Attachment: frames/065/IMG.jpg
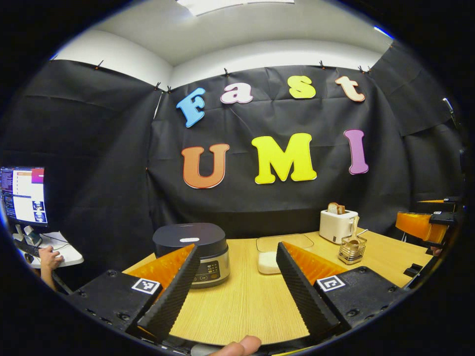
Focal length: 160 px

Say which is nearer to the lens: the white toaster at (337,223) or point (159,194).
the white toaster at (337,223)

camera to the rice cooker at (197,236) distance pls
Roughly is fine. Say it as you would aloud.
thirty-six centimetres

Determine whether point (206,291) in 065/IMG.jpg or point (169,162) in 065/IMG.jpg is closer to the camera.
point (206,291) in 065/IMG.jpg

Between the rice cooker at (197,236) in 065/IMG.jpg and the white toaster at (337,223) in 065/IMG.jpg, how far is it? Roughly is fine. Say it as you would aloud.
fifty-four centimetres

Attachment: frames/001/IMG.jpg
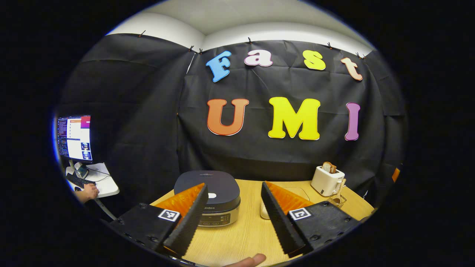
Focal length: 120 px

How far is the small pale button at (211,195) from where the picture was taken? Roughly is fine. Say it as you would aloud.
twenty-seven centimetres

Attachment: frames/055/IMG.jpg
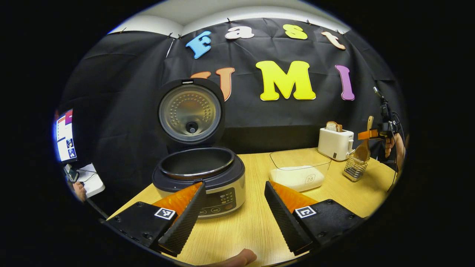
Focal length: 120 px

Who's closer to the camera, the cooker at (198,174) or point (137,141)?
the cooker at (198,174)

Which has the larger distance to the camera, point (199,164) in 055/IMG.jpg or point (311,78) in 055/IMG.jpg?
point (311,78) in 055/IMG.jpg

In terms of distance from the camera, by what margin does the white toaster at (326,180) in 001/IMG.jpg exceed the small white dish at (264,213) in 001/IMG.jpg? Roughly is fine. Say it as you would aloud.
eight centimetres

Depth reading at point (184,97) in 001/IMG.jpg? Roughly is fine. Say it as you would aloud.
eighty-four centimetres

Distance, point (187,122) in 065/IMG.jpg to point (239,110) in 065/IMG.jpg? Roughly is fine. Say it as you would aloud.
thirty-six centimetres

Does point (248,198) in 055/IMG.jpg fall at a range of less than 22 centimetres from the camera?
no

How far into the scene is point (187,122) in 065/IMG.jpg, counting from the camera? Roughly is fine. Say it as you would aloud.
ninety-five centimetres

